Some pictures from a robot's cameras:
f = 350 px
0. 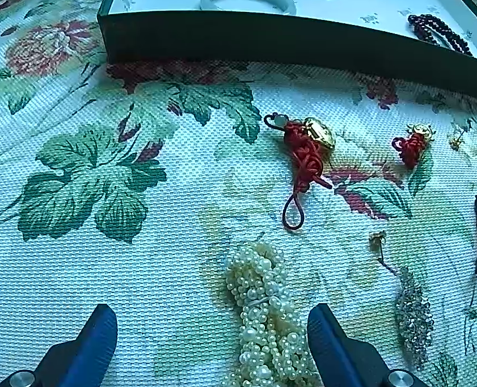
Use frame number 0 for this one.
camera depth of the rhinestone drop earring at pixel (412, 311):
12.6 cm
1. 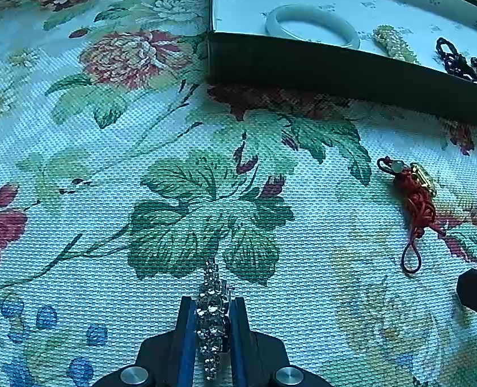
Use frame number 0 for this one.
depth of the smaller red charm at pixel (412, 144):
16.6 cm
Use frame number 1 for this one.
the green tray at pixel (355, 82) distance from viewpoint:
18.9 cm
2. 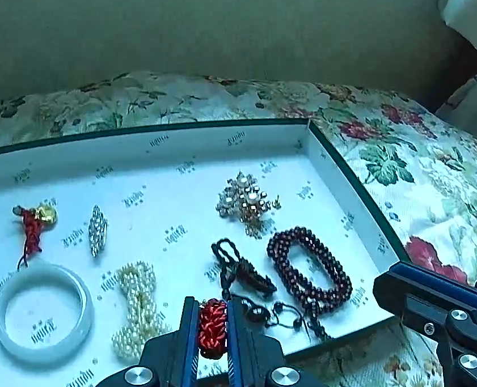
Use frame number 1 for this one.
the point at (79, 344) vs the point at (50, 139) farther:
the point at (50, 139)
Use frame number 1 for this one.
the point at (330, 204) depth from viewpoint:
15.7 cm
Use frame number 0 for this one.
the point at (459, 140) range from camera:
18.7 cm
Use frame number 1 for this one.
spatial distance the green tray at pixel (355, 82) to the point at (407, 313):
12.9 cm
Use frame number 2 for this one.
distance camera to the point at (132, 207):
26.4 cm
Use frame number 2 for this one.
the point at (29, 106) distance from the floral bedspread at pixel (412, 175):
47.4 cm
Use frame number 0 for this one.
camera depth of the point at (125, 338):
11.7 cm
